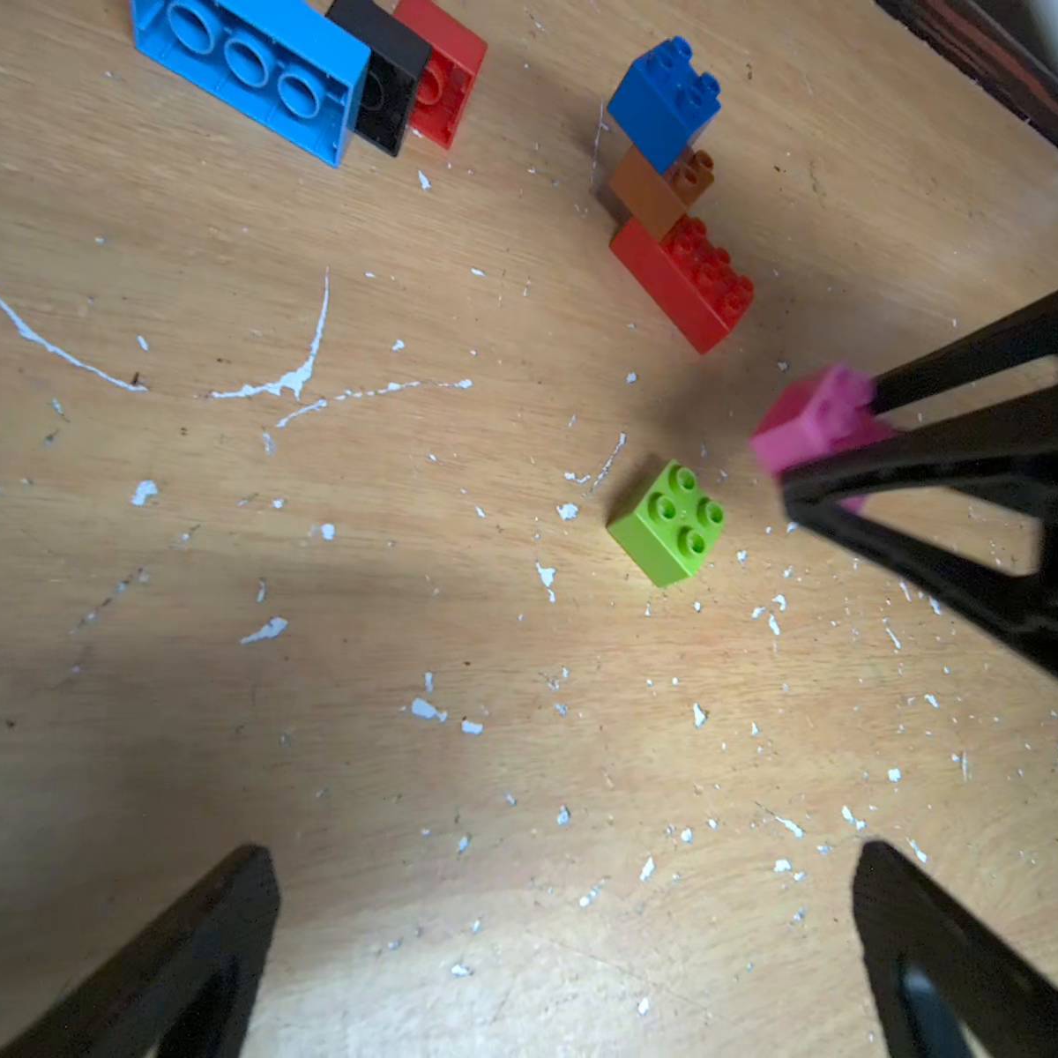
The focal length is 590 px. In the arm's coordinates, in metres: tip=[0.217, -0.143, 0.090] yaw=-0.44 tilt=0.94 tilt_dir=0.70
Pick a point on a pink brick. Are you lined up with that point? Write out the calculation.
Pink brick: at (822, 420)
Spot straight below the gripper: (398, 828)
Error right in the image: about 0.079 m
Error up in the image: about 0.095 m
Image right, in the arm's axes = (cos(yaw), sin(yaw)) = (cos(-0.44), sin(-0.44)) = (0.905, -0.426)
Image up, in the arm's axes = (-sin(yaw), cos(yaw)) = (0.426, 0.905)
Move = error right * image right + error up * image up = 0.079 * (0.905, -0.426) + 0.095 * (0.426, 0.905) = (0.112, 0.052) m
New position = tip + move = (0.217, -0.143) + (0.112, 0.052) = (0.329, -0.091) m
Distance to move = sqrt(0.112^2 + 0.052^2) = 0.123 m
Lined up (within 0.02 m)? 0.123 >= 0.02, so no
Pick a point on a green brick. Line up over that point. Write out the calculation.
Green brick: at (668, 531)
Spot straight below the gripper: (398, 828)
Error right in the image: about 0.084 m
Error up in the image: about 0.089 m
Image right, in the arm's axes = (cos(yaw), sin(yaw)) = (cos(-0.44), sin(-0.44)) = (0.905, -0.426)
Image up, in the arm's axes = (-sin(yaw), cos(yaw)) = (0.426, 0.905)
Move = error right * image right + error up * image up = 0.084 * (0.905, -0.426) + 0.089 * (0.426, 0.905) = (0.114, 0.045) m
New position = tip + move = (0.217, -0.143) + (0.114, 0.045) = (0.331, -0.098) m
Distance to move = sqrt(0.114^2 + 0.045^2) = 0.123 m
Lined up to begin with (within 0.02 m)? 0.123 >= 0.02, so no
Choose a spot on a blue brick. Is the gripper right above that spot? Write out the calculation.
Blue brick: at (263, 53)
Spot straight below the gripper: (398, 828)
Error right in the image: about -0.068 m
Error up in the image: about 0.209 m
Image right, in the arm's axes = (cos(yaw), sin(yaw)) = (cos(-0.44), sin(-0.44)) = (0.905, -0.426)
Image up, in the arm's axes = (-sin(yaw), cos(yaw)) = (0.426, 0.905)
Move = error right * image right + error up * image up = -0.068 * (0.905, -0.426) + 0.209 * (0.426, 0.905) = (0.027, 0.218) m
New position = tip + move = (0.217, -0.143) + (0.027, 0.218) = (0.244, 0.075) m
Distance to move = sqrt(0.027^2 + 0.218^2) = 0.220 m
Lined up (within 0.02 m)? 0.220 >= 0.02, so no
